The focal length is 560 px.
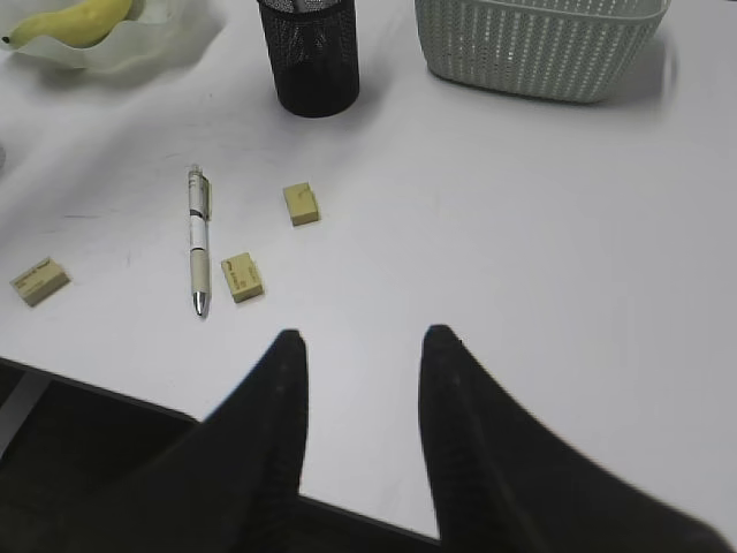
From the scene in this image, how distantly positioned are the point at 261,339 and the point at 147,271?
0.105m

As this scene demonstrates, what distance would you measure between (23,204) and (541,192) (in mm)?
404

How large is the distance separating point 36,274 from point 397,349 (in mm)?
255

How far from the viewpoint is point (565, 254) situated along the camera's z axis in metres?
0.393

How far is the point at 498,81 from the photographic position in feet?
1.603

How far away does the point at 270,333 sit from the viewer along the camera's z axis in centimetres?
36.9

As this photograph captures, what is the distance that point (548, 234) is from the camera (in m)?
0.404

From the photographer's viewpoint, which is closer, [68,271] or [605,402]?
[605,402]

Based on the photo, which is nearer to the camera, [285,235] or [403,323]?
[403,323]

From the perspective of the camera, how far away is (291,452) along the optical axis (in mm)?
96

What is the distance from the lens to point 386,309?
14.73 inches

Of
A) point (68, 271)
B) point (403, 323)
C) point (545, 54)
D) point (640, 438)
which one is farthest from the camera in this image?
point (545, 54)

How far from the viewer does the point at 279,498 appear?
0.084 m

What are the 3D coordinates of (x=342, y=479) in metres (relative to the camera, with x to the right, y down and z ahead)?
(-0.016, 0.124, 0.312)

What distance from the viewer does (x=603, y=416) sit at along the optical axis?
32.6 cm

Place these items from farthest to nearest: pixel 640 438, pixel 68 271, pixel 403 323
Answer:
pixel 68 271 > pixel 403 323 > pixel 640 438

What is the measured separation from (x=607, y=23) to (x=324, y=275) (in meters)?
0.281

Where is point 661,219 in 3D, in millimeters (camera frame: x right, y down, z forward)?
(208, -25, 407)

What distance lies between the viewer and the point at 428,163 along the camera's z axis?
45.4 cm

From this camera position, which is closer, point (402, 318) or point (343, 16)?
point (402, 318)

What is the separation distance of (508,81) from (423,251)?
0.187 m

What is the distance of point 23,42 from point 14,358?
309 mm

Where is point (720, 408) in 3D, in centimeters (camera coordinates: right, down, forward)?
(19.9, 8.8, 32.6)
